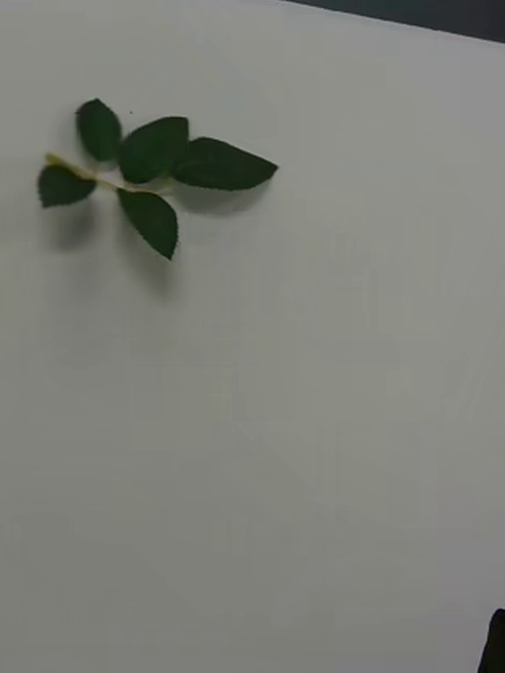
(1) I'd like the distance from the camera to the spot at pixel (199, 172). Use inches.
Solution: 14.3
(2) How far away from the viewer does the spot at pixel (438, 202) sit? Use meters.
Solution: 0.445
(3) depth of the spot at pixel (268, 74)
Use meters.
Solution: 0.417
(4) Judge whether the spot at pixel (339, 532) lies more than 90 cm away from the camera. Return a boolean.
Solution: false
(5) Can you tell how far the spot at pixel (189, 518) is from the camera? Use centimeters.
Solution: 31.7
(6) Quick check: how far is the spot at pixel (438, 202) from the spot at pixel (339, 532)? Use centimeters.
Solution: 23.7
